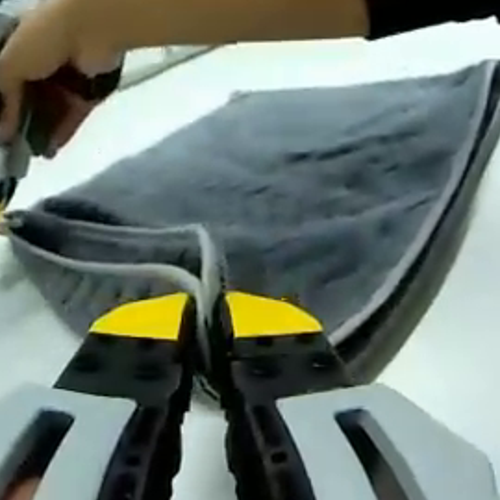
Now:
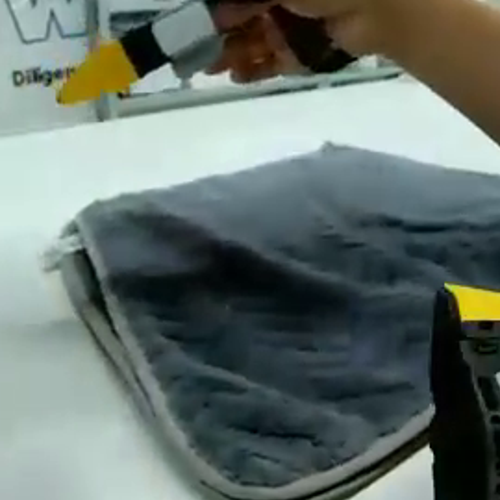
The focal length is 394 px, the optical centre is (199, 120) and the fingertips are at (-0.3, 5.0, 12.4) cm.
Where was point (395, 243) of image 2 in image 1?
[305, 177]
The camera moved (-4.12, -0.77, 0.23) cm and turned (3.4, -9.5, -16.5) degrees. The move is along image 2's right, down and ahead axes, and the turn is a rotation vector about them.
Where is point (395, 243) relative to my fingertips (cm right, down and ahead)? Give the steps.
Same point in image 1: (305, 177)
Lens distortion: too large to triangulate
Depth by eye ≈ 23.7 cm
Right of the camera ≈ 13.5 cm
Down from the camera ≈ 8.5 cm
Offset = (right, down, depth) − fingertips = (13.5, 8.5, 23.7) − (-0.3, 5.0, 12.4) = (13.8, 3.5, 11.3) cm
Between the fingers? no
